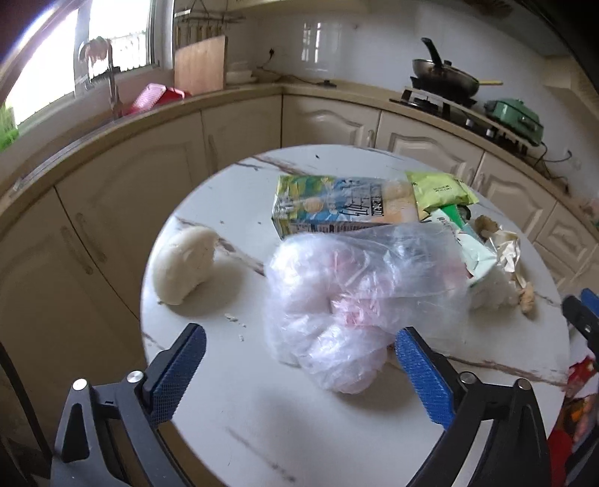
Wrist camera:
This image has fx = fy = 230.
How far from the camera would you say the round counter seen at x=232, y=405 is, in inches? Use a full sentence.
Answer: The distance from the camera to the round counter seen at x=232, y=405 is 6 in.
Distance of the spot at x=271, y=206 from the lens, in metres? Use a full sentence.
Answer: Seen from the camera, the spot at x=271, y=206 lies at a depth of 0.33 m.
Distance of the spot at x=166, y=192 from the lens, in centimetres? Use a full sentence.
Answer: The spot at x=166, y=192 sits 50 cm from the camera.
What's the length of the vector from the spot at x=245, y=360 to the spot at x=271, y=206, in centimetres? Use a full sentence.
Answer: Taking depth into account, the spot at x=245, y=360 and the spot at x=271, y=206 are 22 cm apart.
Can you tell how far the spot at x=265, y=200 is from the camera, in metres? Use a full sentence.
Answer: The distance between the lens and the spot at x=265, y=200 is 0.34 m.
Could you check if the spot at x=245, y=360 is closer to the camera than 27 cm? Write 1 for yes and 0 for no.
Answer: 1
